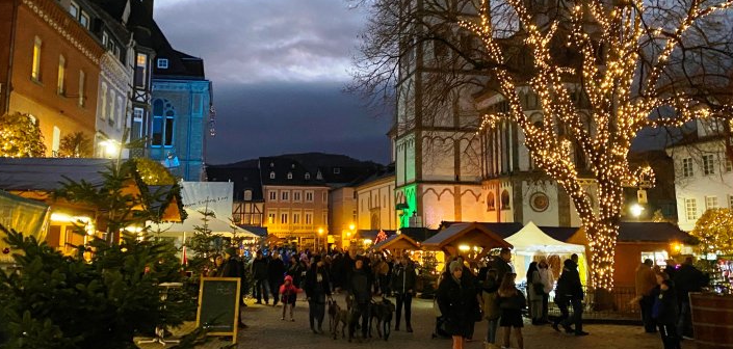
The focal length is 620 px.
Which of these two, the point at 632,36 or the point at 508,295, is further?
the point at 632,36

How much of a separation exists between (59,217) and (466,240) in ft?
44.4

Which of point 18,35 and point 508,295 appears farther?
point 18,35

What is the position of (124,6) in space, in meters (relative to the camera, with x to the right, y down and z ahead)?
(-14.36, -9.96, 35.72)

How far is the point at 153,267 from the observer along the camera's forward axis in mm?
4402

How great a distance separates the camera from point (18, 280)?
387cm

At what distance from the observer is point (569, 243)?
79.2 ft

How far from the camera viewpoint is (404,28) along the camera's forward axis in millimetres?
19117

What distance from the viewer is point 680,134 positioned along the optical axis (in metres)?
20.2

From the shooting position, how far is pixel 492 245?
872 inches

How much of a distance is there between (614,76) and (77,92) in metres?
20.8

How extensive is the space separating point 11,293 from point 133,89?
33.8 metres

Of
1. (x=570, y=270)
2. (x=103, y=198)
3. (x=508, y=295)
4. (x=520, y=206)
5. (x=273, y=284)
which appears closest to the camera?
(x=103, y=198)

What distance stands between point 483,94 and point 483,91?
9.08 ft

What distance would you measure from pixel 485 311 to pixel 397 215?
47.6m

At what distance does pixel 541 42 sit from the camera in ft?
61.6

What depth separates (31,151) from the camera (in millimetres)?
17111

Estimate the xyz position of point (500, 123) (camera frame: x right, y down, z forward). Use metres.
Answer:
(10.64, -4.10, 49.45)

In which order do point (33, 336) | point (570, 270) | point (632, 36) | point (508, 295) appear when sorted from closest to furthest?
1. point (33, 336)
2. point (508, 295)
3. point (570, 270)
4. point (632, 36)

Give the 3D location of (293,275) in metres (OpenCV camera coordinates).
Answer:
(-2.34, 3.24, 19.66)

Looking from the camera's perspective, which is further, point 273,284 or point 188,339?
point 273,284

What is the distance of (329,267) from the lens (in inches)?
659

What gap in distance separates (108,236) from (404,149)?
52.2 metres
